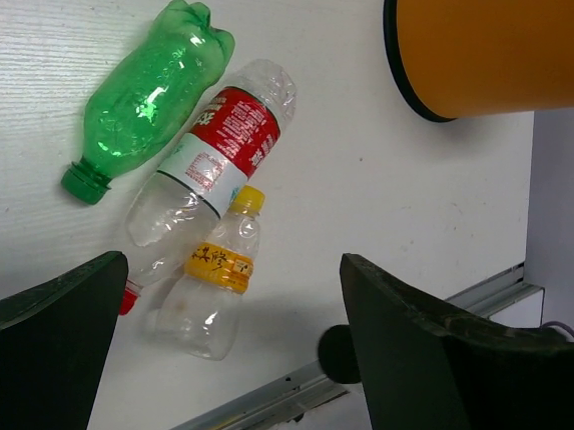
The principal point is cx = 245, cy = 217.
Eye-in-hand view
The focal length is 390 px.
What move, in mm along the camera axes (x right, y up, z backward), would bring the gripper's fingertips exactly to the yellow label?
[-20, -21, -169]
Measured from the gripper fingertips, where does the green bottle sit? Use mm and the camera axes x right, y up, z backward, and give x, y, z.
[-62, 99, -121]
